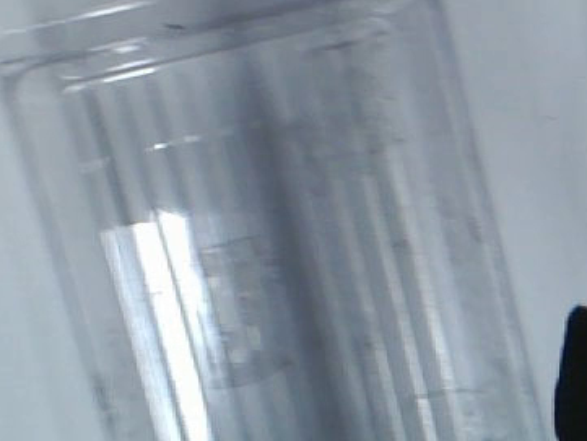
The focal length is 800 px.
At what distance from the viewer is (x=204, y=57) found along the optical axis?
0.273 m

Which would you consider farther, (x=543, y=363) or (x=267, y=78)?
(x=543, y=363)

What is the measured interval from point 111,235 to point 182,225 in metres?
0.026

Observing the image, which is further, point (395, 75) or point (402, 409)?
point (402, 409)

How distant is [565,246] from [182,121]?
14.3 cm

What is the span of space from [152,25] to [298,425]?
152mm

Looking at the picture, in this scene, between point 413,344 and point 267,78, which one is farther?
point 413,344

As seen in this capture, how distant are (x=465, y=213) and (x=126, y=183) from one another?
121 millimetres

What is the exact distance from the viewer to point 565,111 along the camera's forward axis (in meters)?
0.288

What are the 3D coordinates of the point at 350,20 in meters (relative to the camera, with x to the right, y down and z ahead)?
(0.020, -0.069, 0.275)

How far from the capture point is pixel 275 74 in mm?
276

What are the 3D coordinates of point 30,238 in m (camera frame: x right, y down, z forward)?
(-0.093, 0.006, 0.280)

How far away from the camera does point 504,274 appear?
29.7 centimetres

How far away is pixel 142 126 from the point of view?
0.276 meters

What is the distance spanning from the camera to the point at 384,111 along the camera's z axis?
0.282m

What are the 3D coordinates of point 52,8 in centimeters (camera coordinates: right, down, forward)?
(-8.2, -7.2, 26.6)

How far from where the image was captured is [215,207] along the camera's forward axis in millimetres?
283

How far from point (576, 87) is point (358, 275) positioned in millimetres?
101

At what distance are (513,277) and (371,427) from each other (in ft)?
0.244

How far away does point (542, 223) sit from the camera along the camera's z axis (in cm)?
29.5

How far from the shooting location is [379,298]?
0.294 meters
